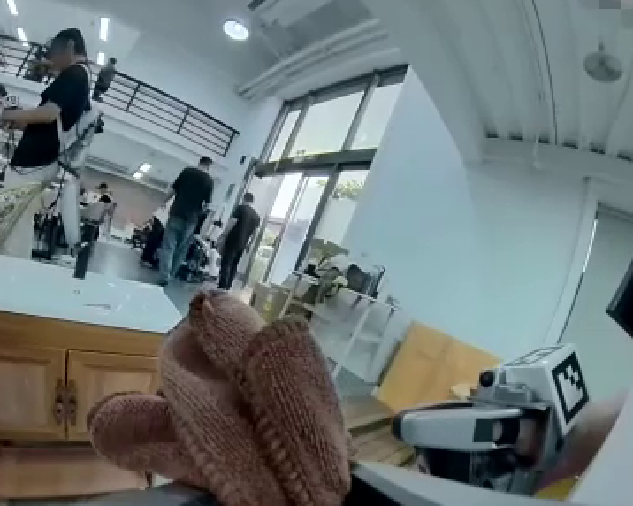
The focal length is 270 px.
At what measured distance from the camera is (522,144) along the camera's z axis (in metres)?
2.11

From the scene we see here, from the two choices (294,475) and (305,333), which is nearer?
(294,475)

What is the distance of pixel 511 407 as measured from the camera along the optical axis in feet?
0.56

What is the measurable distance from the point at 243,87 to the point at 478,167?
530.2 cm

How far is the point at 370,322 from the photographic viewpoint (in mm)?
2175

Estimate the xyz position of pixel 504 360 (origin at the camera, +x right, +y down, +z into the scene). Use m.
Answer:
(1.465, 0.728, 1.700)

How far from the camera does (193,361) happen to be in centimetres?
8.6

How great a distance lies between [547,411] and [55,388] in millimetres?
878

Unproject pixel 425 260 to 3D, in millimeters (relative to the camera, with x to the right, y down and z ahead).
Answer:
(1008, 44, 2439)

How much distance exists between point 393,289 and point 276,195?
3.10 meters

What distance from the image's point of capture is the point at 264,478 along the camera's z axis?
0.06 metres

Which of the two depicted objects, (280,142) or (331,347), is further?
(280,142)

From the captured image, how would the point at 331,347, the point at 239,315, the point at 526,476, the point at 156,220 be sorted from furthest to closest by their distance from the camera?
the point at 156,220, the point at 331,347, the point at 526,476, the point at 239,315

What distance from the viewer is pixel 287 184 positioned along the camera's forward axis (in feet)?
15.68

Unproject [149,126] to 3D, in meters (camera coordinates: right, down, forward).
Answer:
(-3.244, -2.728, 4.903)

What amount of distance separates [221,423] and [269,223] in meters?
4.81

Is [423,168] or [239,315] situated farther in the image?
[423,168]

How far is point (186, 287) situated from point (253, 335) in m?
3.54

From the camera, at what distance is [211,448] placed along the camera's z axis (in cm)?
6.4

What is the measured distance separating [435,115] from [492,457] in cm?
339.8

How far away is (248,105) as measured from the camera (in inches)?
235.99

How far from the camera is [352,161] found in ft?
12.57

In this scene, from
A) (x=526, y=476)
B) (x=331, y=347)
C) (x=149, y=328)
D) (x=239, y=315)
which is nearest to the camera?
(x=239, y=315)
